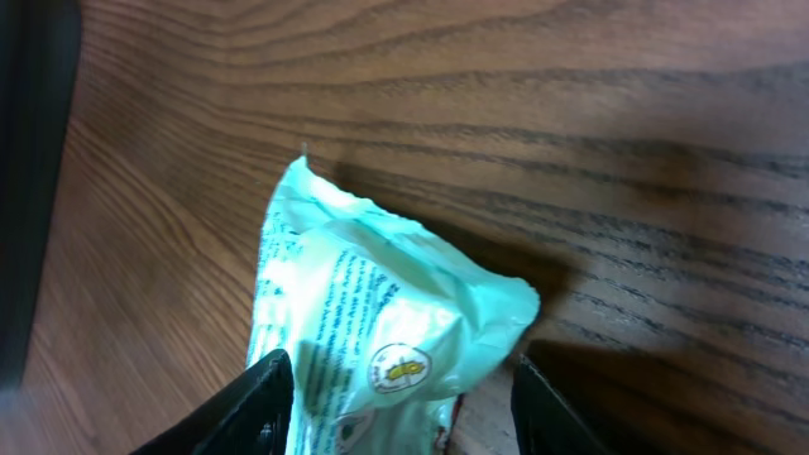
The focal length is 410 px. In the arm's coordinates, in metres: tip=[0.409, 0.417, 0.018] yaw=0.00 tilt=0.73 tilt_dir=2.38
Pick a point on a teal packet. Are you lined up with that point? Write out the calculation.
Teal packet: at (395, 321)
Spot straight below the gripper: (399, 376)
Error right in the image ≈ 0.006 m
Error up in the image ≈ 0.014 m
Image right, in the arm's axes = (cos(yaw), sin(yaw)) = (cos(0.00), sin(0.00)) = (1.000, 0.000)
Image up, in the arm's axes = (-sin(yaw), cos(yaw)) = (0.000, 1.000)
Move = error right × image right + error up × image up = 0.006 × (1.000, 0.000) + 0.014 × (0.000, 1.000) = (0.006, 0.014) m
Target = tip + move = (0.409, 0.417) + (0.006, 0.014) = (0.415, 0.431) m
Distance to move = √(0.006² + 0.014²) = 0.015 m
Lined up (within 0.02 m)? 0.015 < 0.02, so yes
